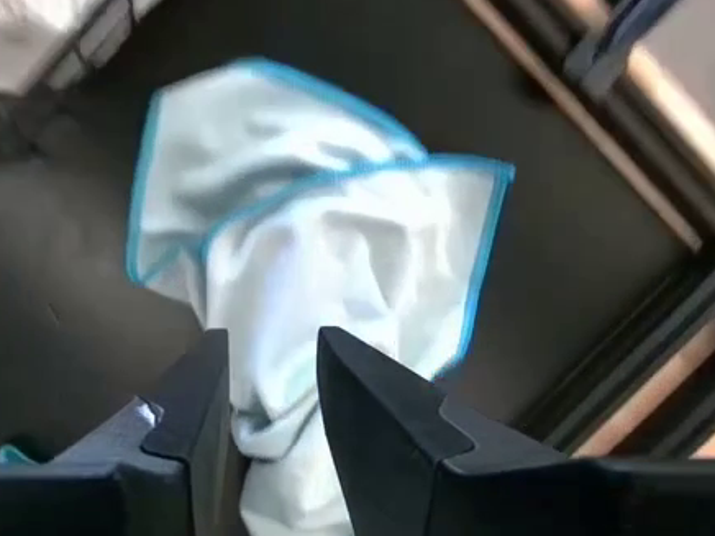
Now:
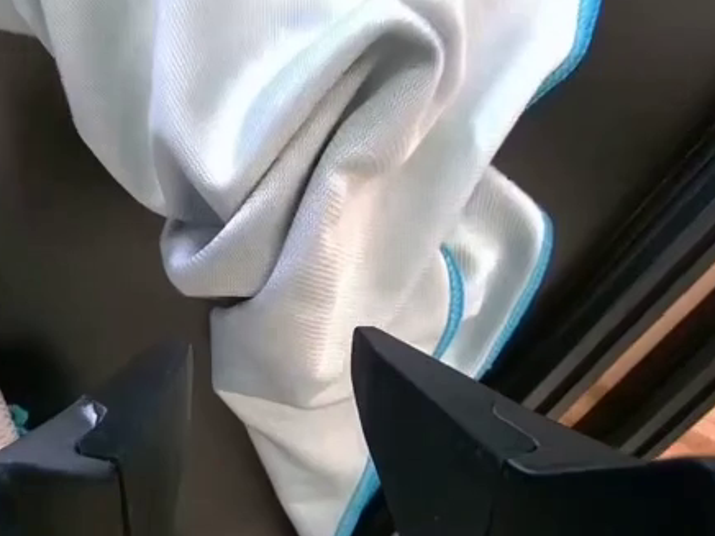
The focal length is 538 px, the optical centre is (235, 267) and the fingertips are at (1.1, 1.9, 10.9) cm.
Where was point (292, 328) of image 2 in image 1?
[297, 481]
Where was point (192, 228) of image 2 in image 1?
[250, 415]
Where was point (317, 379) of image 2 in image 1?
[307, 512]
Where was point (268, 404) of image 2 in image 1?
[273, 523]
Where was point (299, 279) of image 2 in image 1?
[306, 455]
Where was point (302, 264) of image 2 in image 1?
[309, 448]
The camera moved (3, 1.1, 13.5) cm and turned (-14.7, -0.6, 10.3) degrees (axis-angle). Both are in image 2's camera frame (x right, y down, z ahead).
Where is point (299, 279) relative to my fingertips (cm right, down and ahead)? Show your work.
Match in image 1: (306, 455)
Lens distortion: small
With the camera's turn undone = (306, 455) rotated by (14.7, 0.6, -10.3) degrees = (327, 296)
Shift in x = 327 - 299 = 28 px
Pixels from centre = 327 - 235 = 92 px
Depth = (focal length * move right - pixels from centre * move ahead) / shift = (538 * 3 - 92 * 13.5) / 28 = (1614 - 1242) / 28 = 372 / 28 = 13.3 cm
Right of the camera = (x - centre x) * depth / focal length = (299 - 235) * 13.3 / 538 = 1.6 cm
Down from the camera = (y - centre y) * depth / focal length = (279 - 267) * 13.3 / 538 = 0.3 cm
From the fingertips = (right, down, depth) - fingertips = (1.6, 0.3, 13.3) - (1.1, 1.9, 10.9) = (0.5, -1.6, 2.4) cm
Between the fingers? no
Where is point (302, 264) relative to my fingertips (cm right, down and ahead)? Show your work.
Match in image 1: (309, 448)
Lens distortion: small
With the camera's turn undone = (309, 448) rotated by (14.7, 0.6, -10.3) degrees = (329, 289)
Shift in x = 329 - 302 = 27 px
Pixels from centre = 329 - 235 = 94 px
Depth = (focal length * move right - pixels from centre * move ahead) / shift = (538 * 3 - 94 * 13.5) / 27 = (1614 - 1269) / 27 = 345 / 27 = 12.8 cm
Right of the camera = (x - centre x) * depth / focal length = (302 - 235) * 12.8 / 538 = 1.6 cm
Down from the camera = (y - centre y) * depth / focal length = (264 - 267) * 12.8 / 538 = -0.1 cm
From the fingertips = (right, down, depth) - fingertips = (1.6, -0.1, 12.8) - (1.1, 1.9, 10.9) = (0.5, -2.0, 1.9) cm
Between the fingers? no
